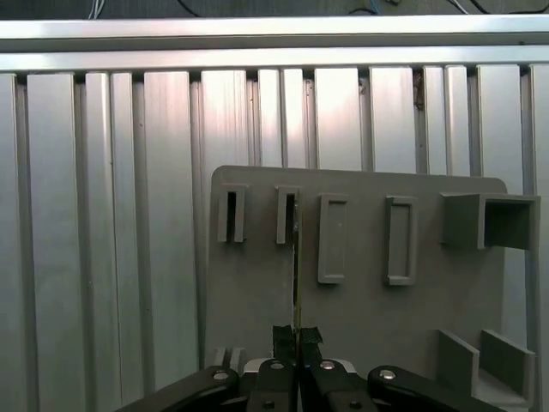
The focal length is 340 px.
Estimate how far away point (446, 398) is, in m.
0.10
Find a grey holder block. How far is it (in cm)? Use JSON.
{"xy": [481, 221], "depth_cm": 19.6}
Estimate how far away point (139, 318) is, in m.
0.23
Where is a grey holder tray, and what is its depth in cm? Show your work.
Pixel: (401, 266)
Endpoints: (207, 278), (501, 292)
Size in pixels = sqrt((501 - 207)**2 + (292 - 278)**2) = 294 px
Actual size ~ 20.5 cm
Depth = focal length * actual size / size in pixels = 340 * 20.5 / 294 = 23.7 cm
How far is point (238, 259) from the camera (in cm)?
22.9
